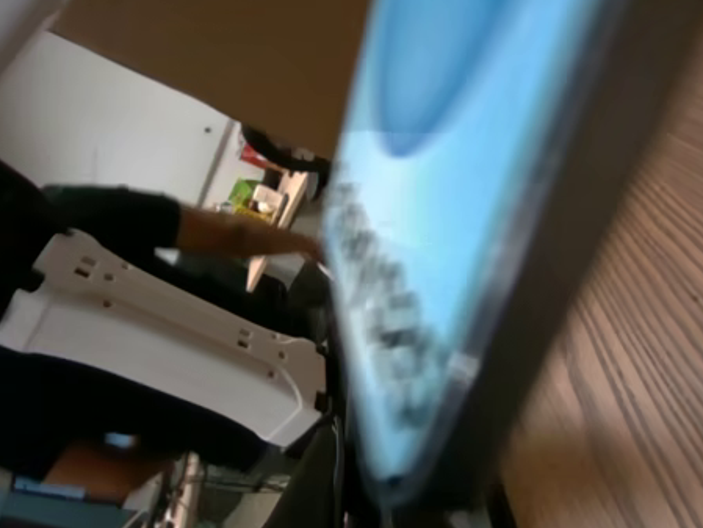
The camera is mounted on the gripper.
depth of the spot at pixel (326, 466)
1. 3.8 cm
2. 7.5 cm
2
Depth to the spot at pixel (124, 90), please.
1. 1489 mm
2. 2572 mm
2
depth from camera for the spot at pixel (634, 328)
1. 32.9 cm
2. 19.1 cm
1
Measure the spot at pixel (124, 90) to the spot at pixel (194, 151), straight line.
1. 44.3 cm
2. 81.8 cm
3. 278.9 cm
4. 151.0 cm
1
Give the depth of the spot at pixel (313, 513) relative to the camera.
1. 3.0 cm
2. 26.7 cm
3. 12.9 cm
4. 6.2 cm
4
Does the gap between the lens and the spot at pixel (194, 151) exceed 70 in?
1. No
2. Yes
2
